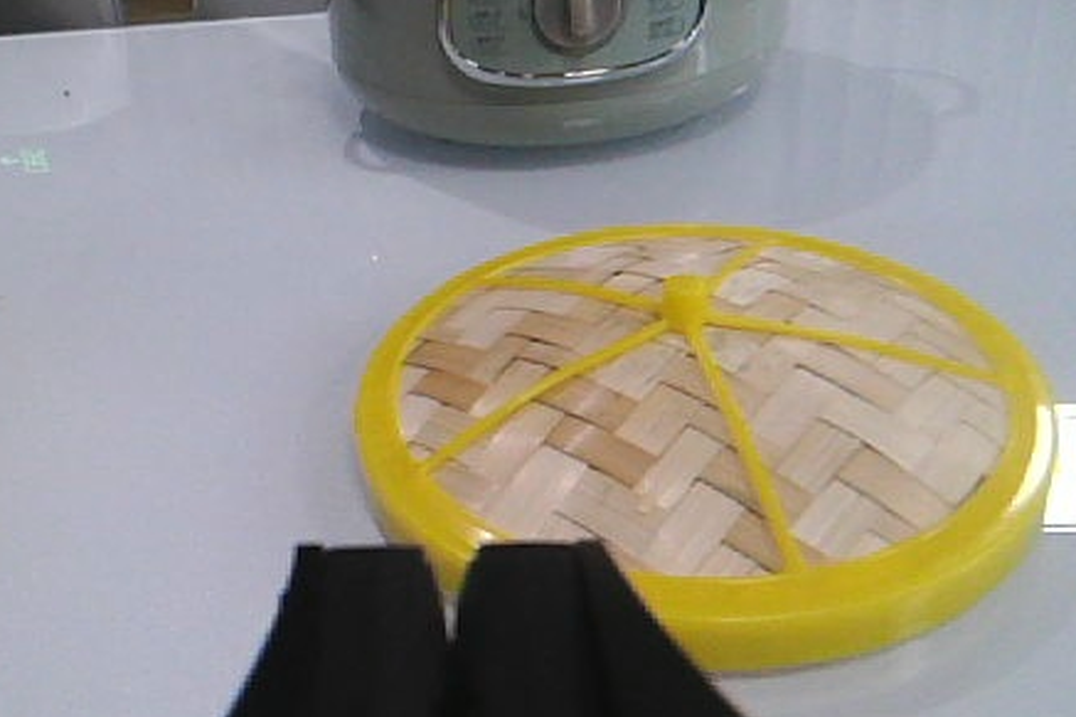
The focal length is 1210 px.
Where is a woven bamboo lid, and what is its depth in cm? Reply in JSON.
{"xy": [803, 439], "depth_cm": 34.9}
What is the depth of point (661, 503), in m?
0.34
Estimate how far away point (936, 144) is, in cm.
58.5
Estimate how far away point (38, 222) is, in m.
0.60
